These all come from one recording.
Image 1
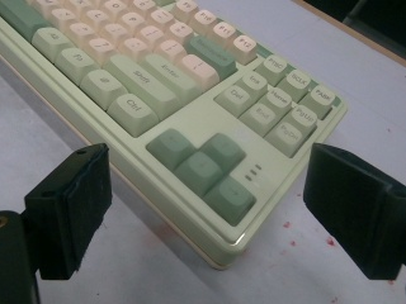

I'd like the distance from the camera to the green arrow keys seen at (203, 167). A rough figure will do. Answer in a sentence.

It's 5 inches away.

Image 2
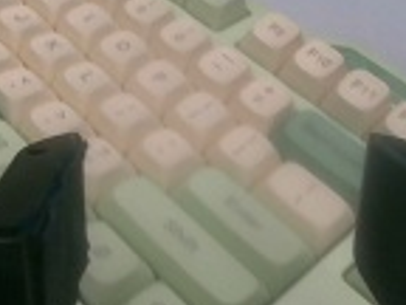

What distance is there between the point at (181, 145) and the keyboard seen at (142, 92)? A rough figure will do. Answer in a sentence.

That's roughly 1 inch.

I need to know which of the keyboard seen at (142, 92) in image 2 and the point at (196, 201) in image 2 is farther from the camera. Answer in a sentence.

The keyboard seen at (142, 92) in image 2 is further.

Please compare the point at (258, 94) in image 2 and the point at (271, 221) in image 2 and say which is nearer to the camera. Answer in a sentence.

That's the point at (271, 221) in image 2.

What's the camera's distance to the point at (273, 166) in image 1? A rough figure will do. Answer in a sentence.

That's 6 inches.

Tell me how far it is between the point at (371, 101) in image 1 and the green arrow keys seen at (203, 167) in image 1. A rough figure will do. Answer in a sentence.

That's roughly 9 inches.

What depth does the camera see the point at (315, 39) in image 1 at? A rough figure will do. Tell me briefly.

About 13 inches from the camera.

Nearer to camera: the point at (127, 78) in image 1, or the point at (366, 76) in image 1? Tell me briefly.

the point at (127, 78) in image 1

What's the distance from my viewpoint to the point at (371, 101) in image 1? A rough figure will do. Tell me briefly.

Maybe 11 inches.

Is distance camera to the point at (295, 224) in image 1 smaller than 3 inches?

No.

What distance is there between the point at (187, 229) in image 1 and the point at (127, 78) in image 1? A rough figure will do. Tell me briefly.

About 4 inches.

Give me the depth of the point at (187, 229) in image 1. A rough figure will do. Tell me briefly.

Roughly 5 inches.

